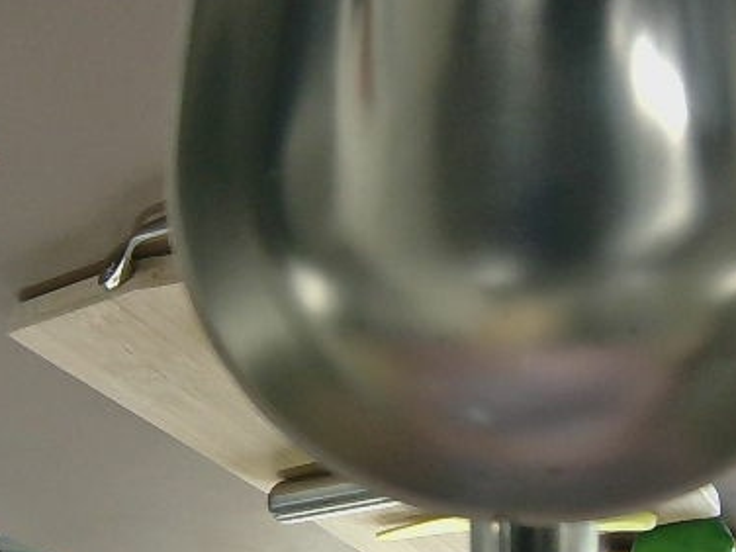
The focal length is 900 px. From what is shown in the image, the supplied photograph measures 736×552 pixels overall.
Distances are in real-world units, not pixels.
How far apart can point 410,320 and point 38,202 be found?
30.2 centimetres

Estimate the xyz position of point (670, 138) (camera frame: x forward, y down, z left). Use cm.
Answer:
(9.7, -1.5, -3.3)

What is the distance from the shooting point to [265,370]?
0.362ft

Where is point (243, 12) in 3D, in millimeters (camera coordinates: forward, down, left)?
(105, -29, 14)

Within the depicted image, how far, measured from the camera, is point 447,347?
100 millimetres

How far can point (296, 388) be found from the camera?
0.109 meters

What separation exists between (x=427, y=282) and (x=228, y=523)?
568 mm

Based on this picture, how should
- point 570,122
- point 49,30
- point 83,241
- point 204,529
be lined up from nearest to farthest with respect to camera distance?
point 570,122, point 49,30, point 83,241, point 204,529

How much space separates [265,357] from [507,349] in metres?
0.029

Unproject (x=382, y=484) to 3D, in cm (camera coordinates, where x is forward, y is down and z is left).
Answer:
(11.1, 2.6, -0.2)

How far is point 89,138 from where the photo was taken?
0.337 meters

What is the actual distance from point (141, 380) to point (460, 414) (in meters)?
0.359

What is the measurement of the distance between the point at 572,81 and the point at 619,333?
28mm

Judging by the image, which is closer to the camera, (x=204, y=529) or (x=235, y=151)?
(x=235, y=151)

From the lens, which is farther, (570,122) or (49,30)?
(49,30)

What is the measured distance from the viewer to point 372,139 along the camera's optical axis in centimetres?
9.9

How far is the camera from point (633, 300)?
0.099 meters

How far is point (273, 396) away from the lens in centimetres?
11.2

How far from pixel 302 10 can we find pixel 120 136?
24.9 cm

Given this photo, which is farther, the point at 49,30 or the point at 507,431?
the point at 49,30

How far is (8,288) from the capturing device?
0.420m

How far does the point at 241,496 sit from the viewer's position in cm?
59.1

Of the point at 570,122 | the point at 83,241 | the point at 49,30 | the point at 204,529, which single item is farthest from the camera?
the point at 204,529
